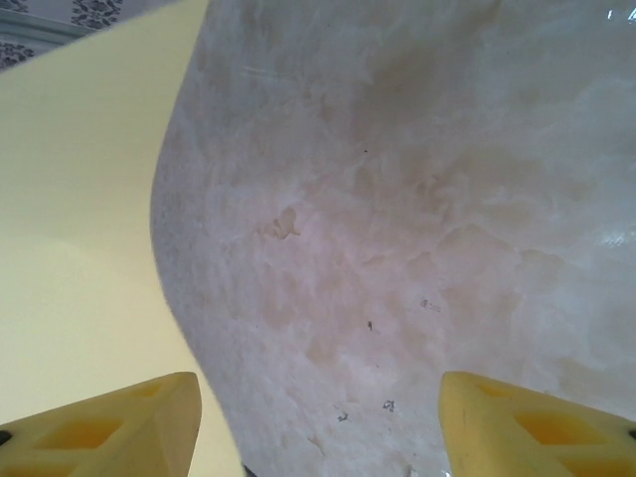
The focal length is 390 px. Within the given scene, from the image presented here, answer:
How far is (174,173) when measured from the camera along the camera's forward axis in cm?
59.4

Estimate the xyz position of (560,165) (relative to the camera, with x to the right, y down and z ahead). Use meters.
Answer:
(0.103, -0.033, 0.164)

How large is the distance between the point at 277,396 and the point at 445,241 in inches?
9.87

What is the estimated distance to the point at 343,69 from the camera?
269mm

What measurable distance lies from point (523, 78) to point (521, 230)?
6.8cm

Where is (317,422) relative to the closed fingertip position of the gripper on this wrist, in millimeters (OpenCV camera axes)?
(-1, 116, 234)

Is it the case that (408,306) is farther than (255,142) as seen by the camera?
No

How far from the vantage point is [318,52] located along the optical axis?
11.39 inches

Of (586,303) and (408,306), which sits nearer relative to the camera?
(586,303)

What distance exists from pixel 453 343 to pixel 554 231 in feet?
0.26

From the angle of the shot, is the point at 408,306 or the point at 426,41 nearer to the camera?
the point at 426,41

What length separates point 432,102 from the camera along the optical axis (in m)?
0.21

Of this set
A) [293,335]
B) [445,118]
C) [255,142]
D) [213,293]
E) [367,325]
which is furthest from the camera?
[213,293]

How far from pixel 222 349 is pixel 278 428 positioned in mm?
145

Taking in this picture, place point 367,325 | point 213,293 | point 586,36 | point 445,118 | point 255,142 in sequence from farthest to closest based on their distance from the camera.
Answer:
1. point 213,293
2. point 255,142
3. point 367,325
4. point 445,118
5. point 586,36

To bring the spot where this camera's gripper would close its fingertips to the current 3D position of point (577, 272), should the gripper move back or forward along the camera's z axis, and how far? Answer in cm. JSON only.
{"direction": "forward", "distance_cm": 6.8}

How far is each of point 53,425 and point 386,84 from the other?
0.23m

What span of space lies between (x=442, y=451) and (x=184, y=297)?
473mm

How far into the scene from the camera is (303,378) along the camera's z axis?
340mm

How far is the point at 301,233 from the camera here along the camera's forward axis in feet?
1.07

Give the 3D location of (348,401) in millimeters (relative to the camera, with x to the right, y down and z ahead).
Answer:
(22, 119, 292)

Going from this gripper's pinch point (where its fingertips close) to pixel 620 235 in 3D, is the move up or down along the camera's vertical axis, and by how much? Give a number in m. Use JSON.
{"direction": "up", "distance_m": 0.038}

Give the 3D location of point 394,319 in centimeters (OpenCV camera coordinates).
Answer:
(4.8, 4.9, 24.9)

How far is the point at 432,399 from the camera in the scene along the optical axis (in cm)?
22.8

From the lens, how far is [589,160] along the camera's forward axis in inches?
6.11

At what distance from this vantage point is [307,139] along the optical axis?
1.016 feet

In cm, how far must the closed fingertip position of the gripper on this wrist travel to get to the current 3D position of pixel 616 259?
13.2
